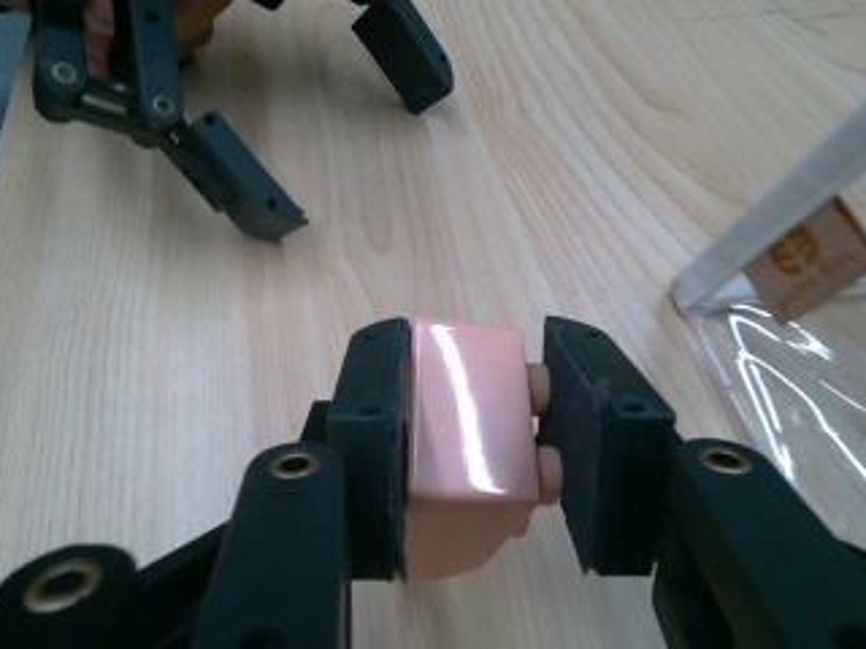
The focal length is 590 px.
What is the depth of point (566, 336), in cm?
9.4
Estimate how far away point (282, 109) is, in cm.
22.7
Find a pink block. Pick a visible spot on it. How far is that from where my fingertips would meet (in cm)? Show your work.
Where the fingertips would meet: at (472, 359), depth ≈ 11.2 cm
Pink block: at (472, 466), depth ≈ 8.2 cm
Ahead = object depth − fingertip depth = 8.2 − 11.2 = -3.0 cm
Right of the fingertips ≈ -0.2 cm
Down from the fingertips ≈ 1.3 cm
Straight-line distance = √(ahead² + right² + down²) = √((-3.0)² + (-0.2)² + 1.3²) = 3.3 cm
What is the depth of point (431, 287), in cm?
18.0
